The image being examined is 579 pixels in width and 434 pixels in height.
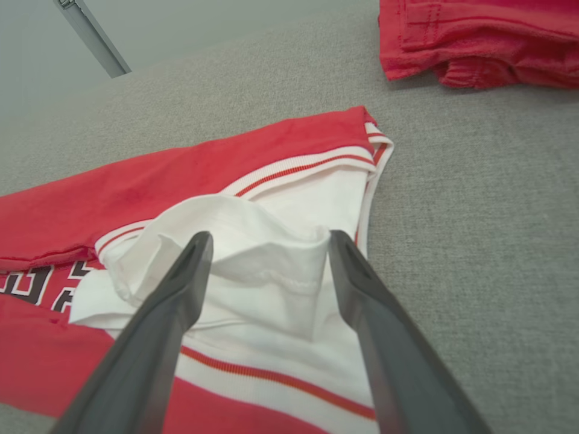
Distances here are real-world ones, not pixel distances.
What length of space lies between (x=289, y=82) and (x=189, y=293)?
187 mm

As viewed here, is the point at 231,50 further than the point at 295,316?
Yes

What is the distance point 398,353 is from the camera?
2.65 inches

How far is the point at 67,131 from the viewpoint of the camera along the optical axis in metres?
0.305

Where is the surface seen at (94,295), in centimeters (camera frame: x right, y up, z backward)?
(-9.2, -3.7, -13.2)

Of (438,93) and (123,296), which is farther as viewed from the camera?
(438,93)

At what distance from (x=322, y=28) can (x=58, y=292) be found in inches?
11.34

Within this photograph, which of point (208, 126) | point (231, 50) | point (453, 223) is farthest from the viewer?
point (231, 50)

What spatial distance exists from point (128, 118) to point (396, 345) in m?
0.297

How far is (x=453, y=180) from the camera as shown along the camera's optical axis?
5.89 inches

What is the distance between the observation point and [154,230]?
12.6 cm

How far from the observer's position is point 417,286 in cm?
12.9

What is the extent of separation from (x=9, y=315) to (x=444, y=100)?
0.963ft

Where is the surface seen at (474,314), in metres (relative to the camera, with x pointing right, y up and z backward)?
(0.070, -0.037, -0.120)

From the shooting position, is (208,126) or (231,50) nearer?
(208,126)

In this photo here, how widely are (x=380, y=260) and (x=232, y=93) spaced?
17.7 centimetres

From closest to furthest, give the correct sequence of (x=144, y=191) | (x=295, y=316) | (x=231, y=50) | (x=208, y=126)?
(x=295, y=316)
(x=144, y=191)
(x=208, y=126)
(x=231, y=50)

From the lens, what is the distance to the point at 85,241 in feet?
0.564

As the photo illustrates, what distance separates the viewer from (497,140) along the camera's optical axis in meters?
0.156

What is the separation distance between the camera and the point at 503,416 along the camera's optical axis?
0.338ft

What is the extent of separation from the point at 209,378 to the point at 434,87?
198 millimetres

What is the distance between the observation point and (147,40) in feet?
2.057

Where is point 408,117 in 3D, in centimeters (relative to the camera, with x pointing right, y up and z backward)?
(6.8, 5.7, -17.7)
